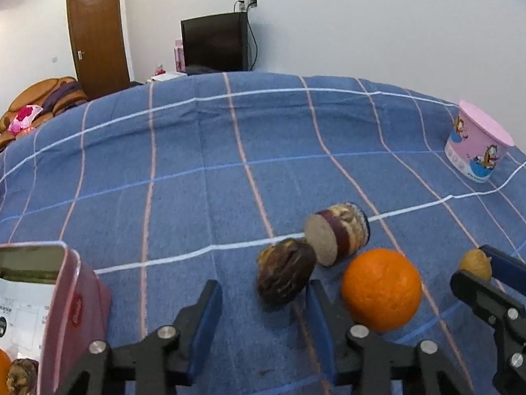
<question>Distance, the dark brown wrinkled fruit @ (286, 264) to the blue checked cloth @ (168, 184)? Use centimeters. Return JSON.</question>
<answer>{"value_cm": 14.0}</answer>
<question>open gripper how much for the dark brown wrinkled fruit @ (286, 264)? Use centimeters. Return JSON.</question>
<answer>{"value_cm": 3.3}</answer>
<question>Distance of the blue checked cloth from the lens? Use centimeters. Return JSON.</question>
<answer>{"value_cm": 19.7}</answer>
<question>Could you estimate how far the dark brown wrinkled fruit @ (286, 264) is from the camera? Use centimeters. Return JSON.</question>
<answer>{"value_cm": 10.7}</answer>
